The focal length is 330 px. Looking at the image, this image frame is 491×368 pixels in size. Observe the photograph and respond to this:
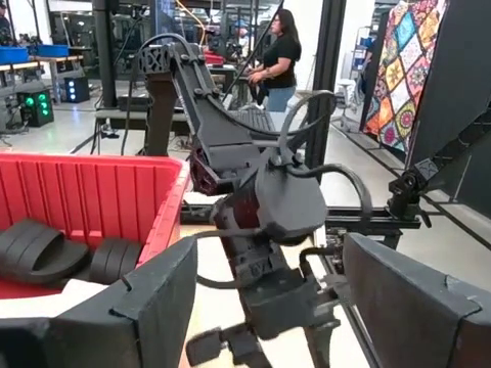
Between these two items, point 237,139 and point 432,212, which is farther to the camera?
point 432,212

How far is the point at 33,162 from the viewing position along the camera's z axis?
1.716 ft

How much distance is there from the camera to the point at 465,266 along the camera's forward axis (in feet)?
7.123

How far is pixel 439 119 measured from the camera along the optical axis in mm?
3068

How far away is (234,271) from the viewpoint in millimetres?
300

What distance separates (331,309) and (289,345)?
7.86 inches

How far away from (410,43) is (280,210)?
3.874m

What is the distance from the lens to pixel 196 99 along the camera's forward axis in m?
0.385

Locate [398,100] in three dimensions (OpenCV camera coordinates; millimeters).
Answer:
(1653, -902, 3615)

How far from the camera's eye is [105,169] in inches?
20.96

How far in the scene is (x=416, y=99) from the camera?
3.340 metres

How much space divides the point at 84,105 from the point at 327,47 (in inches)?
224.56

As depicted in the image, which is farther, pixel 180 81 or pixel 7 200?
pixel 7 200

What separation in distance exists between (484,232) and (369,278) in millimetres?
3113

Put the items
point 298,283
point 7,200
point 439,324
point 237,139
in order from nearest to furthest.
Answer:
point 439,324
point 298,283
point 237,139
point 7,200

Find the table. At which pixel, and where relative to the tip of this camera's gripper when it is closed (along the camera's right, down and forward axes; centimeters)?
(224, 69), offset (-22.7, -120.4, 330.2)

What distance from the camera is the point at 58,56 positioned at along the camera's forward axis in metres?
4.960

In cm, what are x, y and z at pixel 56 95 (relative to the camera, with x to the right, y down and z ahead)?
(-307.1, -143.7, 528.5)
